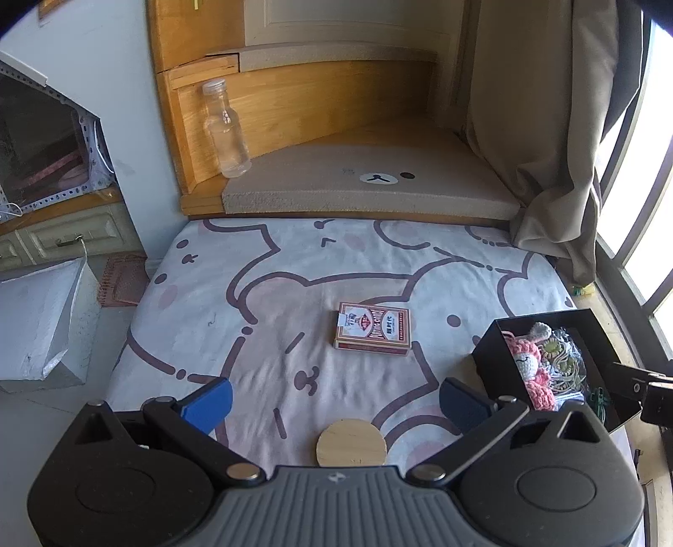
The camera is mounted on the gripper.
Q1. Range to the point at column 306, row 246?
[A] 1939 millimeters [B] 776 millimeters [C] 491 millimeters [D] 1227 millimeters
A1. [C]

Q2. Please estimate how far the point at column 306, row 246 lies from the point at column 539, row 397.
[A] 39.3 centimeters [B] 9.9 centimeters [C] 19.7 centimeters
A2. [A]

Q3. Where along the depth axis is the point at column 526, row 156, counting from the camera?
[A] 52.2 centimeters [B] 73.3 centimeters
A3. [A]

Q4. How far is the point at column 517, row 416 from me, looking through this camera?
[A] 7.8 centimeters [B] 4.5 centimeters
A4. [A]

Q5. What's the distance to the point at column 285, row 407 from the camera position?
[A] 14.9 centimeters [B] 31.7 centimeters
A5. [B]

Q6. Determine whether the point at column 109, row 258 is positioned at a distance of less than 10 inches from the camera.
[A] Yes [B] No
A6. [B]

